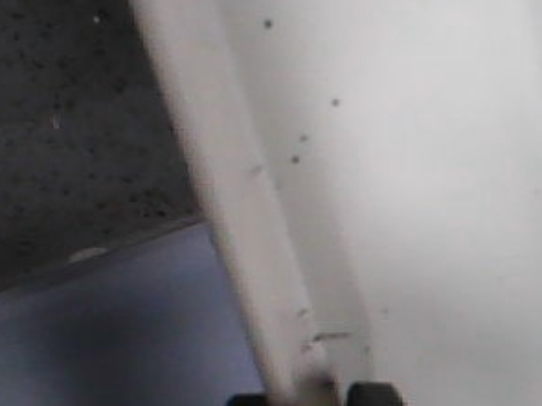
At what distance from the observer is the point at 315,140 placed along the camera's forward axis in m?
0.13

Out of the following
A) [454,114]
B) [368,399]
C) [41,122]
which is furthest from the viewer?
[41,122]

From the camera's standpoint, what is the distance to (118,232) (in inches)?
9.84

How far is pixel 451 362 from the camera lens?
0.431ft

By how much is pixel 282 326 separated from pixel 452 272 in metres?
0.03

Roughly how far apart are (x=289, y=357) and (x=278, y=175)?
0.03 metres

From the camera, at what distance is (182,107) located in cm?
12.8

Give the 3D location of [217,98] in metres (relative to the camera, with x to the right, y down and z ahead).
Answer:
(-0.007, -0.015, 0.128)

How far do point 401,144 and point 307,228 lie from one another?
0.059 feet

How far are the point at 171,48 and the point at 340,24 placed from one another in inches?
0.94

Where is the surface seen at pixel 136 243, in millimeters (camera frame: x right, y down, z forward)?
(-37, 11, 251)

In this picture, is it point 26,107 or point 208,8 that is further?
point 26,107

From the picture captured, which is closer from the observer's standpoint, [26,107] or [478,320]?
[478,320]

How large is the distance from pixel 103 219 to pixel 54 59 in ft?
0.15

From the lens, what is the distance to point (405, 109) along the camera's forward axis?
0.421 feet

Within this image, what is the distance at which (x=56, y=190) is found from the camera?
248 millimetres

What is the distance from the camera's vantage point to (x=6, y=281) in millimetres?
249

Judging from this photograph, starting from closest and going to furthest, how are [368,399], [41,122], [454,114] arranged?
1. [368,399]
2. [454,114]
3. [41,122]

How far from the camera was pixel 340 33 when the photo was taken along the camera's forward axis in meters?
0.13

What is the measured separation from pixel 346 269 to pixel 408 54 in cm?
3.2

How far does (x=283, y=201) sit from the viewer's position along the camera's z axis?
0.13 m

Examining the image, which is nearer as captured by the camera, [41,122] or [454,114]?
[454,114]

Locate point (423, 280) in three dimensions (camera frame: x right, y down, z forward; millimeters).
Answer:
(22, 11, 130)
